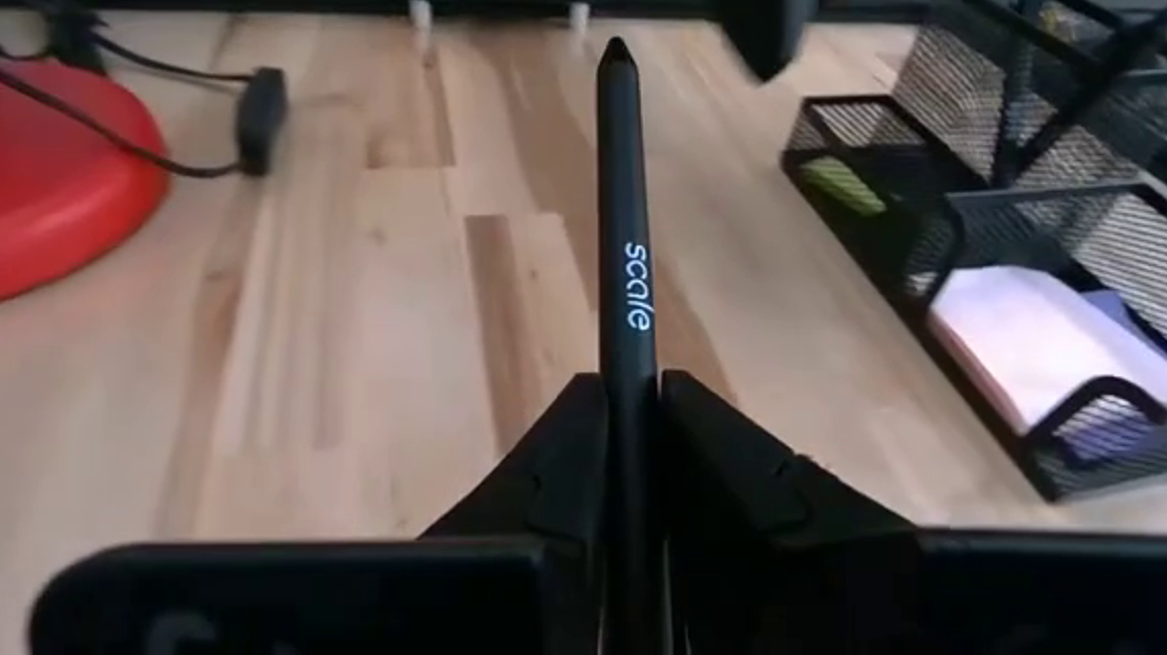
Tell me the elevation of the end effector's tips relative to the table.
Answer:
10.1 centimeters
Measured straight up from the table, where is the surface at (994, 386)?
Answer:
1.6 centimeters
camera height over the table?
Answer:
18.9 centimeters
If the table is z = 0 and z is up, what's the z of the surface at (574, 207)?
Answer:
0.0 centimeters
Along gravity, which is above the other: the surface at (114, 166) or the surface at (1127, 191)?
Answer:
the surface at (1127, 191)
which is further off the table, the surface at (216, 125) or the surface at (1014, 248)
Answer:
the surface at (1014, 248)
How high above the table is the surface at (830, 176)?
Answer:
1.8 centimeters
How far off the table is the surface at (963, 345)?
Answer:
1.8 centimeters
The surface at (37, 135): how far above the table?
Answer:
2.7 centimeters
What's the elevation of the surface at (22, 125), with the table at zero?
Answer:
2.7 centimeters
